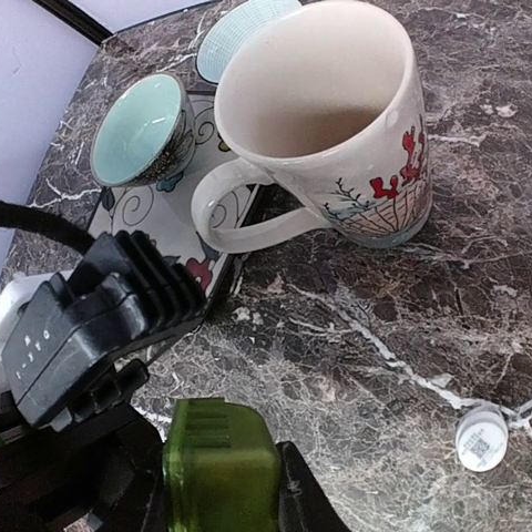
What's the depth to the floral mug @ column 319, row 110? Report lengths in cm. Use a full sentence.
The distance between the lens and the floral mug @ column 319, row 110 is 20.0 cm.
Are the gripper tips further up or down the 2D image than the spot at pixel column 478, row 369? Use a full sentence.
The gripper tips are further down in the 2D image.
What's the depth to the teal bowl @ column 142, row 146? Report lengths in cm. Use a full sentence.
The distance between the lens and the teal bowl @ column 142, row 146 is 36.6 cm.
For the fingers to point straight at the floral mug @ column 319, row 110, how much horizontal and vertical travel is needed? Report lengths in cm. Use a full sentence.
The planar move that aligns the end effector with the floral mug @ column 319, row 110 is 5.4 cm to the right and 8.2 cm up.
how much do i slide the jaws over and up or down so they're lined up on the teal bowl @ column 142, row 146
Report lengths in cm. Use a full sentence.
Pointing the fingers straight at the teal bowl @ column 142, row 146 calls for a shift of 8.3 cm to the left and 3.9 cm up.
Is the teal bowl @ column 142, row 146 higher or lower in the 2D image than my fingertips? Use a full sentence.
The teal bowl @ column 142, row 146 is higher in the 2D image.
